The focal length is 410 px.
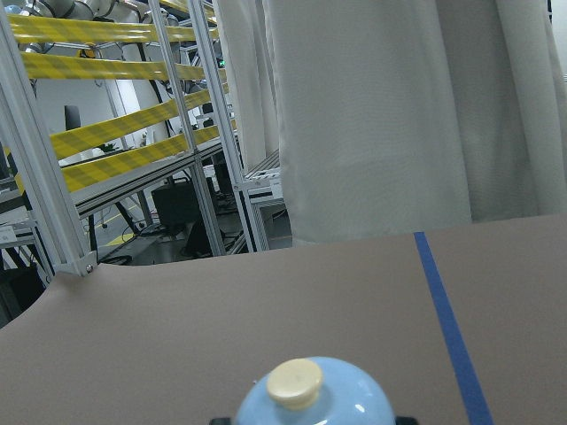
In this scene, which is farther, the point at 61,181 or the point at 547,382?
the point at 61,181

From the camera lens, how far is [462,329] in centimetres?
26.0

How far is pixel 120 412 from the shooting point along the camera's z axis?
0.260 m

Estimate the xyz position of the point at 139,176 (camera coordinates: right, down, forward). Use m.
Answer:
(-0.652, -0.171, 1.863)

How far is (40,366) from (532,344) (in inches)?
14.18

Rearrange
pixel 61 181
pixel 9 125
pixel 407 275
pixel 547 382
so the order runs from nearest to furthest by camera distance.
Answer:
pixel 547 382 < pixel 407 275 < pixel 9 125 < pixel 61 181

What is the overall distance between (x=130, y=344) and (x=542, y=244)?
35.1 centimetres

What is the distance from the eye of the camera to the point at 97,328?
14.86 inches

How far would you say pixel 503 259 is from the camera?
332 mm

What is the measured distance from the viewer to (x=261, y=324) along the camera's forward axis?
0.324m

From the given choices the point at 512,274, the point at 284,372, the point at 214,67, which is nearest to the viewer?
the point at 284,372

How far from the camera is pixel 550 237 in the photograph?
0.351 m

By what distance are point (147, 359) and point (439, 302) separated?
22.1 centimetres

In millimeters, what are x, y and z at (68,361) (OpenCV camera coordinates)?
(-175, 120, 334)

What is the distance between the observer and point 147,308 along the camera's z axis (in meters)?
0.395

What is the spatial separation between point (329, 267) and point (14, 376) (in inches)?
11.03

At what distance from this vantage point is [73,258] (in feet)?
1.577

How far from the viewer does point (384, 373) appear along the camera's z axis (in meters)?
0.240

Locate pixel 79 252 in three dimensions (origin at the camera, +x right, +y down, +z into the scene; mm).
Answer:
(-246, 46, 495)

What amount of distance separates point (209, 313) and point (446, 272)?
202mm

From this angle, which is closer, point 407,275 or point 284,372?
point 284,372

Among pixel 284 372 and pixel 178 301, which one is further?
pixel 178 301

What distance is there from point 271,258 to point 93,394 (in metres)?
0.218
